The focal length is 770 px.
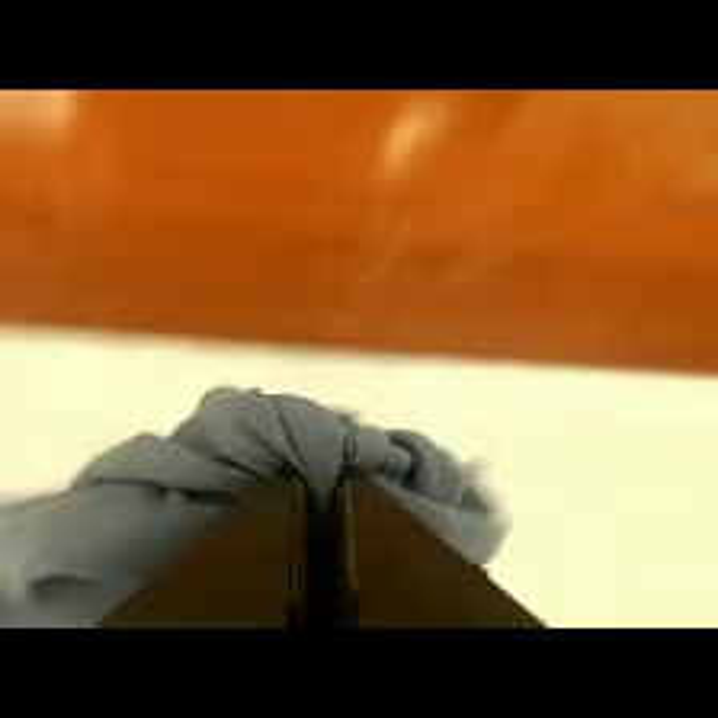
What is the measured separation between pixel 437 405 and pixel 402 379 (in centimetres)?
3.8

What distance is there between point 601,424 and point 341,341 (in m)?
0.247

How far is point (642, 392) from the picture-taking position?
2.364 feet

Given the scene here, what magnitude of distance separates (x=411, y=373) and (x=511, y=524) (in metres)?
0.152

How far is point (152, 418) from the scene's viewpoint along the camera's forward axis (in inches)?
23.77

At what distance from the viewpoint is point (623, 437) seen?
2.282 feet

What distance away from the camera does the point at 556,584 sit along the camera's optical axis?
0.623 metres

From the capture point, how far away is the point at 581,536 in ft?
2.120

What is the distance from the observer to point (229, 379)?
0.631m

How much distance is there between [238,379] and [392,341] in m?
0.142

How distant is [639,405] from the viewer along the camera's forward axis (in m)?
0.714

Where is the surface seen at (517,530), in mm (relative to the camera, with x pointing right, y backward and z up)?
(151, -636, -132)

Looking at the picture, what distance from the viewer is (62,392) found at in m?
0.597

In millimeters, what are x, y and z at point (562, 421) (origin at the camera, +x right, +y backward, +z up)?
(204, -689, -45)

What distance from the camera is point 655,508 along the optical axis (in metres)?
0.674

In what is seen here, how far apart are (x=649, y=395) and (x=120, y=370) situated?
18.81 inches

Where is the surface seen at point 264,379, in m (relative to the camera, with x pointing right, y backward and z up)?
(-0.058, -0.638, -0.007)

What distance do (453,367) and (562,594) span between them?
21.0 centimetres
